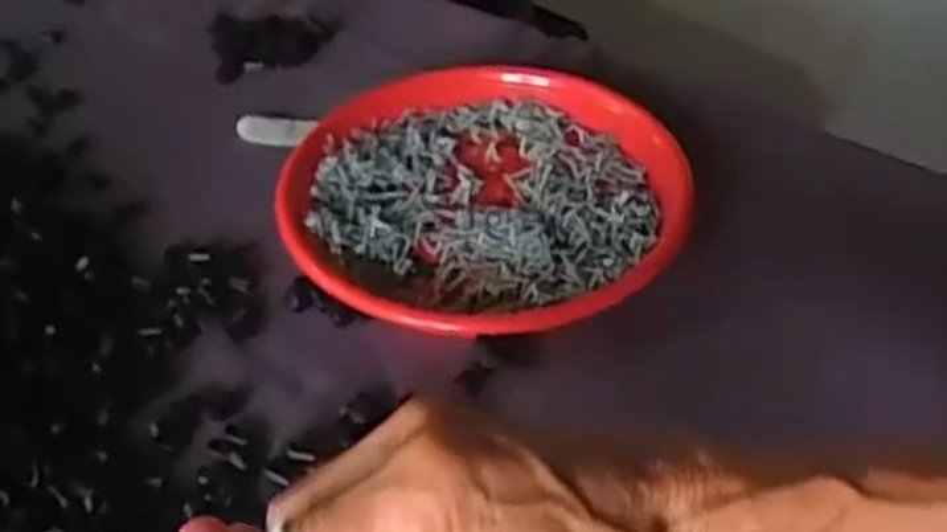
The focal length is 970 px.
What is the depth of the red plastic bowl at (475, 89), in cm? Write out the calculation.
Opposite edges: (275, 218), (693, 182)
True size ≈ 25.2 cm
Apparent size = √((693 - 275)² + (218 - 182)²) = 420 px
Distance from the camera = focal length · true size / apparent size = 970 · 25.2 / 420 = 58.2 cm
